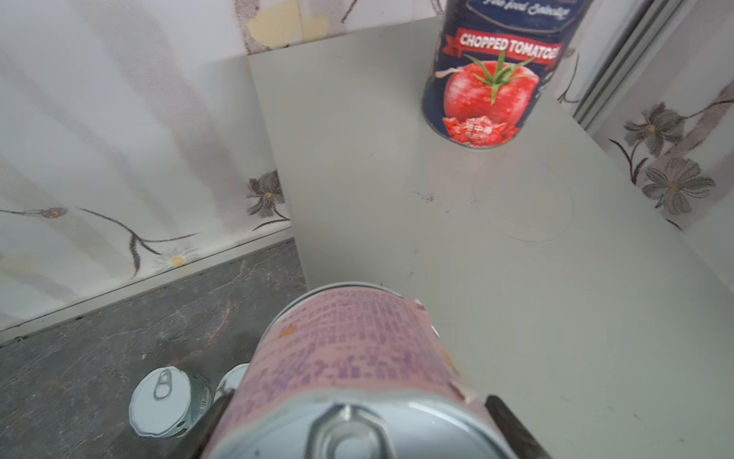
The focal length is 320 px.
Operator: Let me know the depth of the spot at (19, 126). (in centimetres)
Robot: 31.0 cm
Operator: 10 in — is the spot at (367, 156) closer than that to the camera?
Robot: yes
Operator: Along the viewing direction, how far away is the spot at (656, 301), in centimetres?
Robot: 16.6 cm
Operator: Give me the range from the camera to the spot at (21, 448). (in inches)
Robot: 16.2 in
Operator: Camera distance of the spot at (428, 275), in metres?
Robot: 0.169 m
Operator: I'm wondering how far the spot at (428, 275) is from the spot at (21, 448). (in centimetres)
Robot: 60.5 cm
